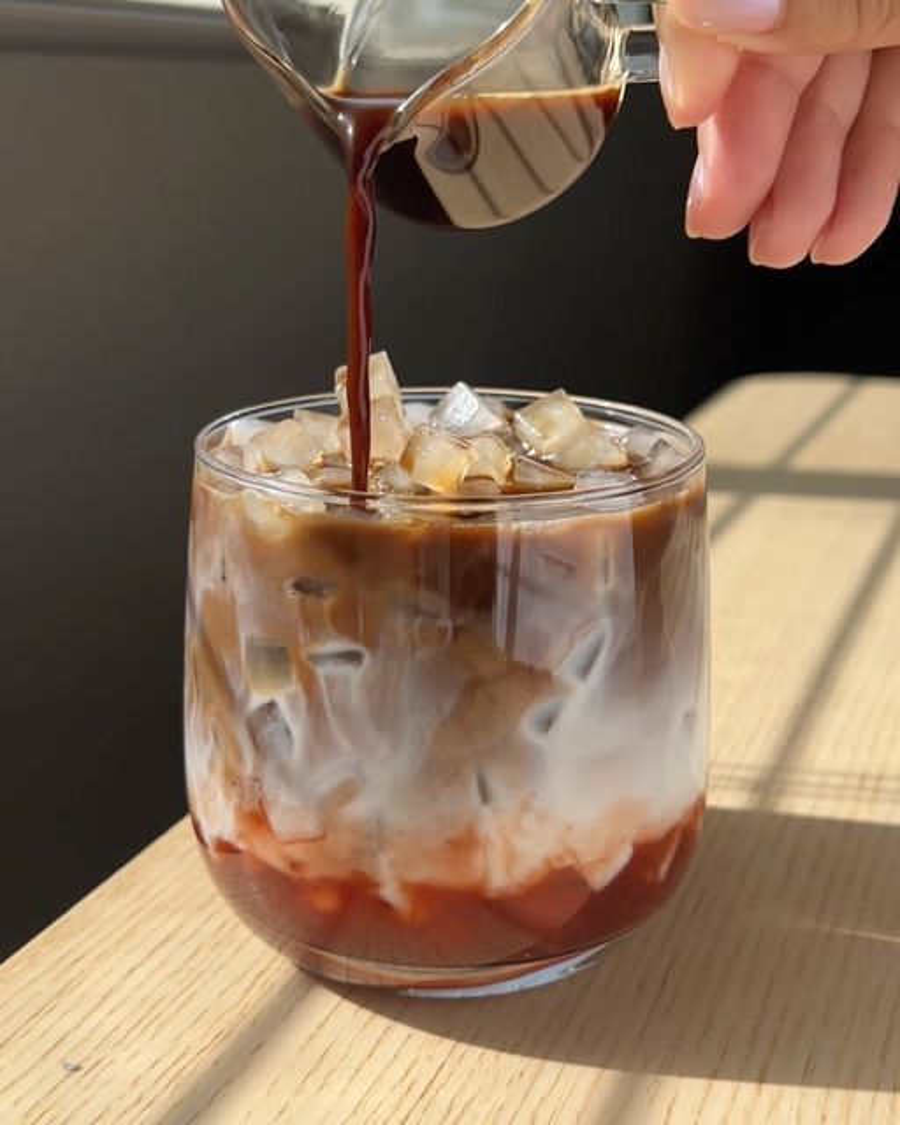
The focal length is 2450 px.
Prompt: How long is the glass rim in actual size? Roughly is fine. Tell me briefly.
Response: About 81 millimetres, I think.

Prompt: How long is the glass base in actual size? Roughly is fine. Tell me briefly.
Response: About 49 millimetres, I think.

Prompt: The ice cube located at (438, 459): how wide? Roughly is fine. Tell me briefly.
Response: Somewhere near 11 millimetres.

